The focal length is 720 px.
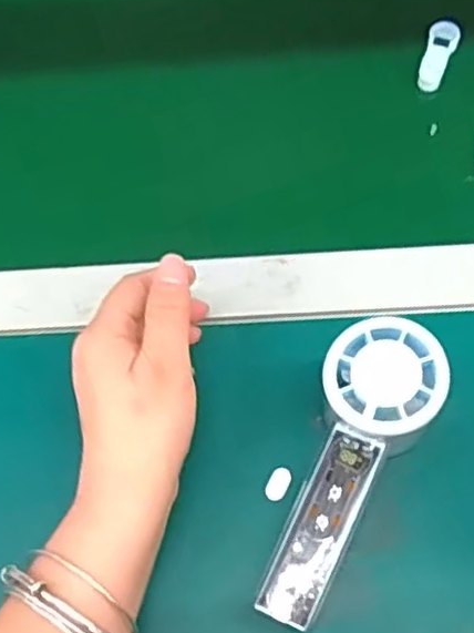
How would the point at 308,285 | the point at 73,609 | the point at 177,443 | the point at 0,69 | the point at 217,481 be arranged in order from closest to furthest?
the point at 73,609 → the point at 177,443 → the point at 217,481 → the point at 308,285 → the point at 0,69

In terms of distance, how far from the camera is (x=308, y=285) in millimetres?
429

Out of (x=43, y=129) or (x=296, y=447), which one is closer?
(x=296, y=447)

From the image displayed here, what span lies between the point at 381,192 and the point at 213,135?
145 mm

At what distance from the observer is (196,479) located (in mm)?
367

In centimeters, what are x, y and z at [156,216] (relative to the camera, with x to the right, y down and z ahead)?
(-6.6, -7.9, 62.0)

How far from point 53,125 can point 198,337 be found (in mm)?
265

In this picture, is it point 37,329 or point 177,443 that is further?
point 37,329

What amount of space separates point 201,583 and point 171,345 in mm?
120

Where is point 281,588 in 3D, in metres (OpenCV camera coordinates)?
(0.021, 0.124, 0.313)

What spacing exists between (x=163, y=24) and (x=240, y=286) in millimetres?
307

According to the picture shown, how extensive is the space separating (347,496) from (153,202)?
1.175 feet

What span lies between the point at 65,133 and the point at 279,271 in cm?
24.8

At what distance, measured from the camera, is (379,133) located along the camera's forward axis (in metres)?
0.610

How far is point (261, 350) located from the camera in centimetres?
41.0

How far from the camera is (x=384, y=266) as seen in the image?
1.427 feet

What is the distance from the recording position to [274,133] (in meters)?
0.613

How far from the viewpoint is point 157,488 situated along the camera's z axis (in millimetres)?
321

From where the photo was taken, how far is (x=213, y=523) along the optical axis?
358 millimetres

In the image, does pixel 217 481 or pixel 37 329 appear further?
pixel 37 329

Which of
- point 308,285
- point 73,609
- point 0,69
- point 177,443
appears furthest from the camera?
point 0,69

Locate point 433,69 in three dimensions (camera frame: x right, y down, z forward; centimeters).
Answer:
(12.8, -15.6, 50.0)

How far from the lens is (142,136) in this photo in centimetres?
60.8
